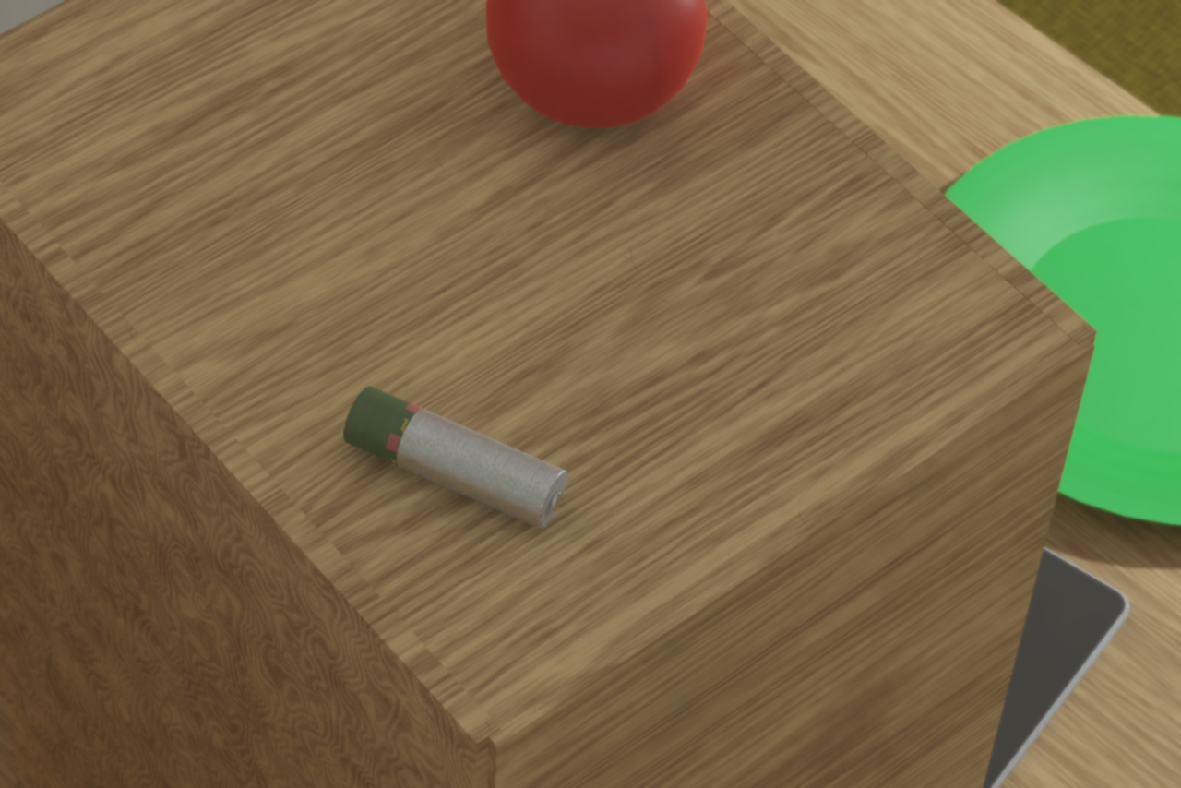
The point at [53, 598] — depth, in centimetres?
121.4 cm
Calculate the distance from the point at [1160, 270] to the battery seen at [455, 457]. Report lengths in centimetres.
78.2 cm
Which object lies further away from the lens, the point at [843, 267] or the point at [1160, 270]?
the point at [1160, 270]
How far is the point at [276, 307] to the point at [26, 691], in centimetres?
35.0 cm
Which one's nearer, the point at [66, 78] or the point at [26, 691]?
the point at [66, 78]
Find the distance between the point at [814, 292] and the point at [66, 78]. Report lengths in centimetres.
25.0 cm
